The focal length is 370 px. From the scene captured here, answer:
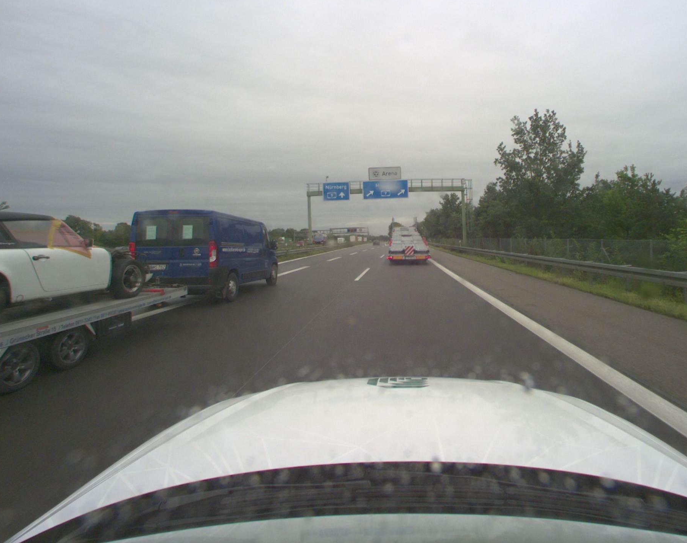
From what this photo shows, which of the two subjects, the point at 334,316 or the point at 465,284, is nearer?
the point at 334,316

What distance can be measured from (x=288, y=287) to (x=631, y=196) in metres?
27.1

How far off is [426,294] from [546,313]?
3.44 metres

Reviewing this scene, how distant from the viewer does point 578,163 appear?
24.7 m

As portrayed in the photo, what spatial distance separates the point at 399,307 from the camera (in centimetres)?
823

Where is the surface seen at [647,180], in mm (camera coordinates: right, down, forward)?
(21802, -6319, 23257)

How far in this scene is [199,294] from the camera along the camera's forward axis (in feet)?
26.8

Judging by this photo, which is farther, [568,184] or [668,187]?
[568,184]

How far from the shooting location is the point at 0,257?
14.6 ft

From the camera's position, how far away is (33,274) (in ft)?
15.5

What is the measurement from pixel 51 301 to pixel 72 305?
0.22 meters

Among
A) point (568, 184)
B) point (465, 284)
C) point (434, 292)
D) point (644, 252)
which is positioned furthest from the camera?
point (568, 184)

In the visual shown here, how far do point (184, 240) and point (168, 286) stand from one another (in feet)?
2.97

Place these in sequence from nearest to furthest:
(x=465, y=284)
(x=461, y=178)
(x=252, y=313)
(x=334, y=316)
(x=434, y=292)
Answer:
1. (x=334, y=316)
2. (x=252, y=313)
3. (x=434, y=292)
4. (x=465, y=284)
5. (x=461, y=178)

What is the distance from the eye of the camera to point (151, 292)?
7.63 metres

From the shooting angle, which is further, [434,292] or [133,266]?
[434,292]

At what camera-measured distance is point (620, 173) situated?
24.4 metres

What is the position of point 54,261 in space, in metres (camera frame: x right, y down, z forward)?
(-3.77, -0.16, 5.48)

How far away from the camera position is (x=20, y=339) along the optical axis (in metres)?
4.40

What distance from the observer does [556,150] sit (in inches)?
1078

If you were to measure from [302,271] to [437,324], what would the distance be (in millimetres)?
12604

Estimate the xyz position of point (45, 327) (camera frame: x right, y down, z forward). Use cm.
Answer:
(-324, 58, 465)

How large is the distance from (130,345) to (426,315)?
4881mm
